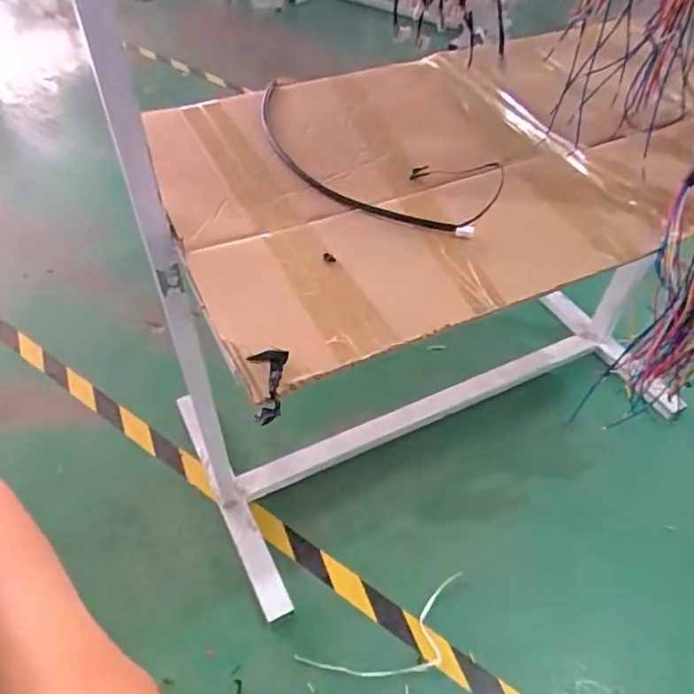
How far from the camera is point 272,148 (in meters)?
0.70

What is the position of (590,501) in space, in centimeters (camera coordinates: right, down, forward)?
(45.5, 28.8, 105.6)

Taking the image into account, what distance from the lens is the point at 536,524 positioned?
104.0cm

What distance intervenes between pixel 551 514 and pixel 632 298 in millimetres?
488

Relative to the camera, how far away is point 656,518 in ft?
3.32

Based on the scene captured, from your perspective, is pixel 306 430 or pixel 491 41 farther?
pixel 306 430

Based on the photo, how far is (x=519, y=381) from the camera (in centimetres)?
121.7

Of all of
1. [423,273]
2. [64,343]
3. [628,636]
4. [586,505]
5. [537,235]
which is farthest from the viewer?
[64,343]

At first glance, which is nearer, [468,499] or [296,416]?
[468,499]

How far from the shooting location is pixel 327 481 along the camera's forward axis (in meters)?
1.07

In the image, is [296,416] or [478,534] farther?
[296,416]

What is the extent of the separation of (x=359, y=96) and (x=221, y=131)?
0.636 ft

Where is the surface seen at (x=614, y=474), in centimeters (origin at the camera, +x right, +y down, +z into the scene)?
(50.2, 23.8, 106.0)

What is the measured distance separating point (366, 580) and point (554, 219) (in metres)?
0.67

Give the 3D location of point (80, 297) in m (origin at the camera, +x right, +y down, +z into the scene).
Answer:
(-0.661, -0.122, 1.406)

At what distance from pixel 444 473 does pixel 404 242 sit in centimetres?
62.6

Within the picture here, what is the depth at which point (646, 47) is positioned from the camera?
0.60 meters

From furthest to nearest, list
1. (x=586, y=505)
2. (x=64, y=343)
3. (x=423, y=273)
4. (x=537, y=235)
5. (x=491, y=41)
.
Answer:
(x=64, y=343)
(x=586, y=505)
(x=491, y=41)
(x=537, y=235)
(x=423, y=273)

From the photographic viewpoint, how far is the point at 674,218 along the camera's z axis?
603mm

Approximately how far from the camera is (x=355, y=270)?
0.57 meters

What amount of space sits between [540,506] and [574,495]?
0.227 feet

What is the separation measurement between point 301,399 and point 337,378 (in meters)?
0.10

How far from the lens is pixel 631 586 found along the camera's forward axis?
0.98m
